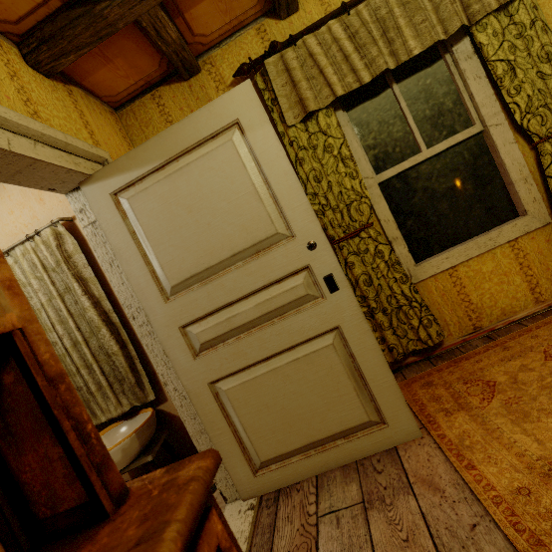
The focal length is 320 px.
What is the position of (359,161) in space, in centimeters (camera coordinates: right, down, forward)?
(63, -86, 241)

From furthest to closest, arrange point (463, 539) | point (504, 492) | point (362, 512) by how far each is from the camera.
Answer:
point (362, 512) → point (504, 492) → point (463, 539)

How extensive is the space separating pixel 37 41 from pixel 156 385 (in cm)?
252

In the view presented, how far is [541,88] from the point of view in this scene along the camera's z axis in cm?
215

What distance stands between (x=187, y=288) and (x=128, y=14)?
1.54 metres

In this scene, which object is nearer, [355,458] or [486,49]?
[355,458]

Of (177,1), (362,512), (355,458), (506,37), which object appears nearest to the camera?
(362,512)

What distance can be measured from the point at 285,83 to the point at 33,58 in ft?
4.95

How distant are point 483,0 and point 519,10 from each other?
250mm

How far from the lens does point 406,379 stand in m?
2.40

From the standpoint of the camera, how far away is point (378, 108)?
97.0 inches

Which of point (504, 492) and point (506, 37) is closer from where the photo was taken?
point (504, 492)

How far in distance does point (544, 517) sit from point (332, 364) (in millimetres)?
955

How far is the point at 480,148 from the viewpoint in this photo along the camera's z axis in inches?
95.0

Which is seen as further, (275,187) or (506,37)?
(506,37)

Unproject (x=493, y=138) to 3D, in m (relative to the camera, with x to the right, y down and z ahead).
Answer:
(1.56, -0.99, 2.31)

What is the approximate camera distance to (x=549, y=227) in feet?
7.65

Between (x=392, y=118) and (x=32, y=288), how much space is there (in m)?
3.34

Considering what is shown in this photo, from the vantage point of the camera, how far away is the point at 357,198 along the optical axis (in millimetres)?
2338

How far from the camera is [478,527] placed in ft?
3.94

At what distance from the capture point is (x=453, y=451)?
156cm

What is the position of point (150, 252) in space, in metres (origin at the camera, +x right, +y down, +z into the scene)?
(-0.71, -0.13, 1.80)

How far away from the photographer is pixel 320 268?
1694mm
